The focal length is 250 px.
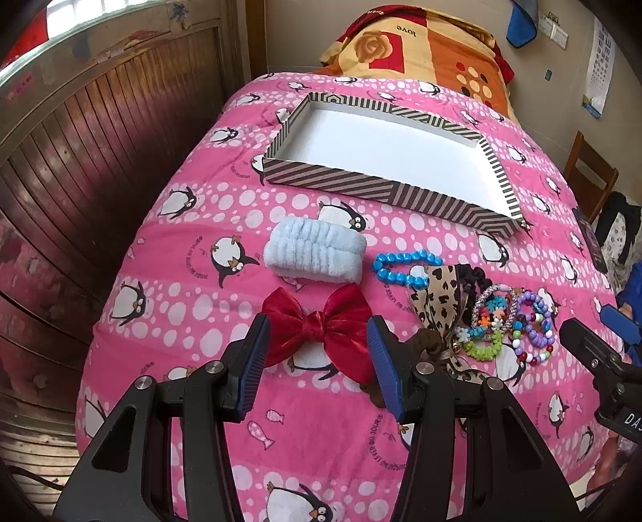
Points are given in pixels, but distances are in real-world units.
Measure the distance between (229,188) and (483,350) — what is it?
0.321 meters

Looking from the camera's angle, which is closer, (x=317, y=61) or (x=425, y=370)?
(x=425, y=370)

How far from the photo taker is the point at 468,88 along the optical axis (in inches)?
17.01

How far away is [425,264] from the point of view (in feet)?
0.766

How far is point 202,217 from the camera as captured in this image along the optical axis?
0.250 metres

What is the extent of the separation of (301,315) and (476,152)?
41.8cm

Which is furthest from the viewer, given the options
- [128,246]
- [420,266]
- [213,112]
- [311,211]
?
[213,112]

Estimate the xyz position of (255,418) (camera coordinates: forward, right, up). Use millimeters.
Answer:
(156, -47, -117)

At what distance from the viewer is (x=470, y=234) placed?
0.844 feet

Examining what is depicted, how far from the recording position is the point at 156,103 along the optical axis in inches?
12.73

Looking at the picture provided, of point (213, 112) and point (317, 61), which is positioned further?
point (317, 61)

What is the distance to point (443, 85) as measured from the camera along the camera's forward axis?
43.1 centimetres

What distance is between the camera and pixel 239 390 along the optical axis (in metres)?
0.070

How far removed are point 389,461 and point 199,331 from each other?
18.8 cm

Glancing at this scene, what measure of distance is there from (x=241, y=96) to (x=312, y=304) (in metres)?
0.446

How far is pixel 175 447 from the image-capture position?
132 mm

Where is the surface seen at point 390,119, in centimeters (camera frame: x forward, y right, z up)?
(37.4, 13.0, 25.5)

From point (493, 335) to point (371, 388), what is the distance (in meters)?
0.130

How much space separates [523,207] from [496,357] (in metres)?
0.277

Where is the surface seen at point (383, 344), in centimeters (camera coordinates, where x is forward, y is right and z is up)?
(9.4, 2.7, -3.3)

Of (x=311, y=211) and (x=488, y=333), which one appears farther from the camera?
(x=311, y=211)

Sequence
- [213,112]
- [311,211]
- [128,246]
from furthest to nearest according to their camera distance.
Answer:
[213,112] > [128,246] > [311,211]

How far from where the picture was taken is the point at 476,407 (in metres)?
0.060
